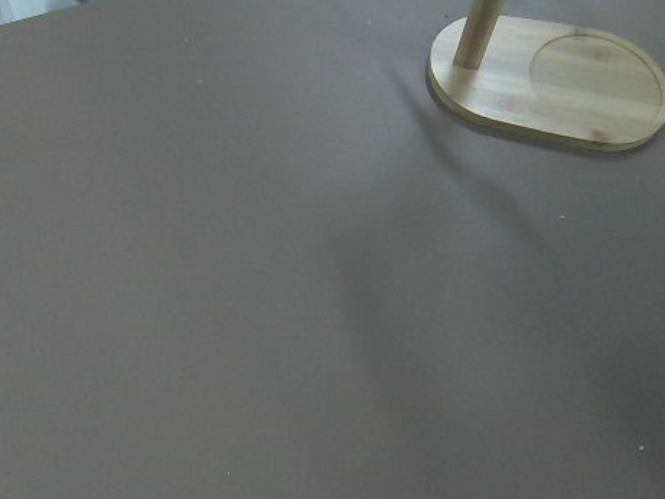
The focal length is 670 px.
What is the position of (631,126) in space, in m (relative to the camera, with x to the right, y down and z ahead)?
(0.258, -0.106, 0.596)

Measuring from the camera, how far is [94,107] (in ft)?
1.862

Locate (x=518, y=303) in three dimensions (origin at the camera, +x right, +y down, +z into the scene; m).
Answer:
(0.140, 0.041, 0.509)

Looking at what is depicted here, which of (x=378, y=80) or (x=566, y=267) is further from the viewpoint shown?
(x=378, y=80)

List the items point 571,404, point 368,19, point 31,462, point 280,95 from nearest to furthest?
point 31,462 → point 571,404 → point 280,95 → point 368,19

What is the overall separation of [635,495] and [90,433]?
36.5cm

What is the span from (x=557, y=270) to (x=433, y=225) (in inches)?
4.00

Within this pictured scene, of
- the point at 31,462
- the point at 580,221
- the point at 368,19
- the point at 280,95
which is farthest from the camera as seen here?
the point at 368,19

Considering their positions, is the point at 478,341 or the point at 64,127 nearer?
the point at 478,341

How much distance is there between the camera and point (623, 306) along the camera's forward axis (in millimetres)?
515

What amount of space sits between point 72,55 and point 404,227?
0.328 meters

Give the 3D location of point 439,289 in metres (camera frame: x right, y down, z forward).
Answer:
(0.081, 0.030, 0.509)

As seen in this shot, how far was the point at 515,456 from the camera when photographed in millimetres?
450

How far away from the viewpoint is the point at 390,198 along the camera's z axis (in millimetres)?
547

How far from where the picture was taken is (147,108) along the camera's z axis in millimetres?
571

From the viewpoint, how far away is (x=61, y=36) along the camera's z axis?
0.603 m

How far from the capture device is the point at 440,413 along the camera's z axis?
461 millimetres

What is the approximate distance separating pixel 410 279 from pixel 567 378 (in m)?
0.133

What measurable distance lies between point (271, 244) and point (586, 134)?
0.289 meters

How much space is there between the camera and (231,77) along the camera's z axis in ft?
1.957

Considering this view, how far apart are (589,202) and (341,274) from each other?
219mm

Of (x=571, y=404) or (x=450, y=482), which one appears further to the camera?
(x=571, y=404)

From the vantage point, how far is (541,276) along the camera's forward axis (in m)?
0.523
